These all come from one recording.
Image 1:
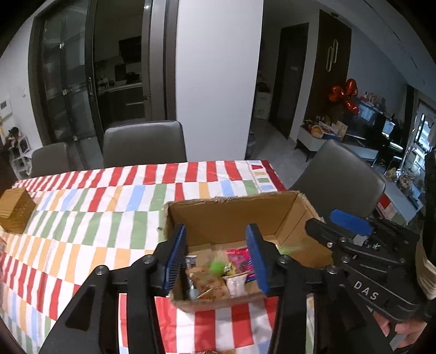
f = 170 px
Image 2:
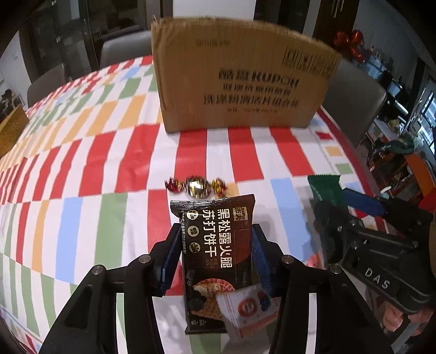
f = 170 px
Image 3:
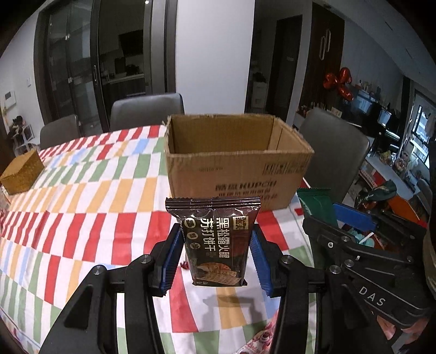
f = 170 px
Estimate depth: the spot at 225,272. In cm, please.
Roughly 13 cm.

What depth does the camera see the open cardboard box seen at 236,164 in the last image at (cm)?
Roughly 23 cm.

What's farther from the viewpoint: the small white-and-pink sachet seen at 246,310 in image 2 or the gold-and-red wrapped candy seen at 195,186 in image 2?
The gold-and-red wrapped candy.

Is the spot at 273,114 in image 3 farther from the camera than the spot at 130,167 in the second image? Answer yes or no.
Yes.

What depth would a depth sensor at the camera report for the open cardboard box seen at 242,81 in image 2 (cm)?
Roughly 16 cm.

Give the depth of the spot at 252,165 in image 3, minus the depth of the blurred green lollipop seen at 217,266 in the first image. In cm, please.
-5 cm.

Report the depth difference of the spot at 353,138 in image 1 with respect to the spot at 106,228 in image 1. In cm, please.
Roughly 172 cm.

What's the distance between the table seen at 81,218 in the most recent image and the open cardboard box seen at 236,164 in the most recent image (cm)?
Roughly 35 cm.

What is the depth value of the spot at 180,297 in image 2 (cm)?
Roughly 12 cm.

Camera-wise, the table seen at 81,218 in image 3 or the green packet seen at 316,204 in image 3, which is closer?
The green packet.

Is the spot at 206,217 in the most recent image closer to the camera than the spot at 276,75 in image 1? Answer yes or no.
Yes.

